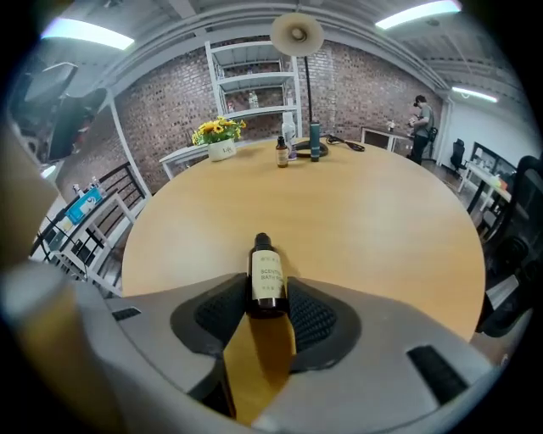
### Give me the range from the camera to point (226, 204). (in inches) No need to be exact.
approximately 10 inches

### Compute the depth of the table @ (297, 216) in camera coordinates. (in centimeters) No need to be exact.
approximately 19 centimeters

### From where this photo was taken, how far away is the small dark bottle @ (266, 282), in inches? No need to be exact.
approximately 4 inches

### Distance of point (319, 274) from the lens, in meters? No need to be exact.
approximately 0.12 meters

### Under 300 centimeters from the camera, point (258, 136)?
yep

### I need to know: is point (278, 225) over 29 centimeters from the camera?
nope

